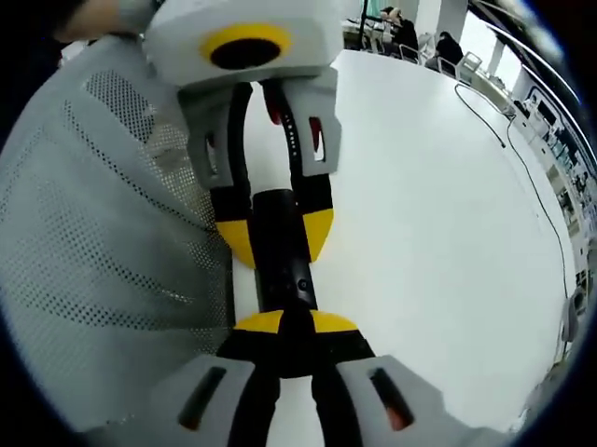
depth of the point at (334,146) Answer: Approx. 98 mm
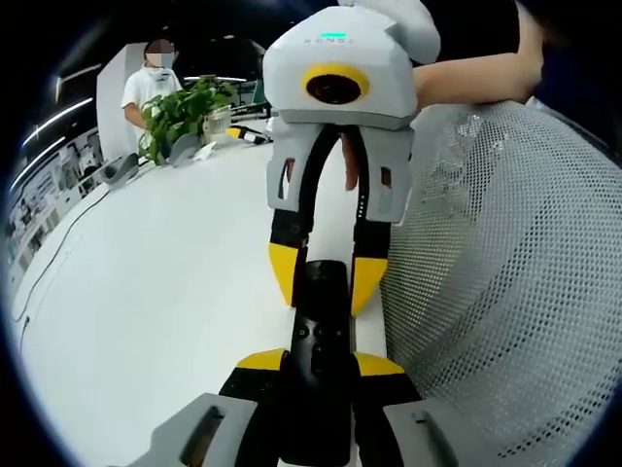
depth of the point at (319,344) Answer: Approx. 110 mm
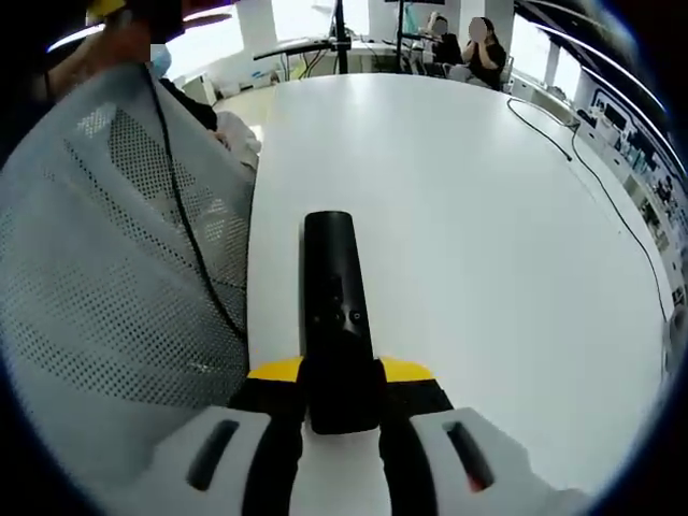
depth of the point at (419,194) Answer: Approx. 201 mm
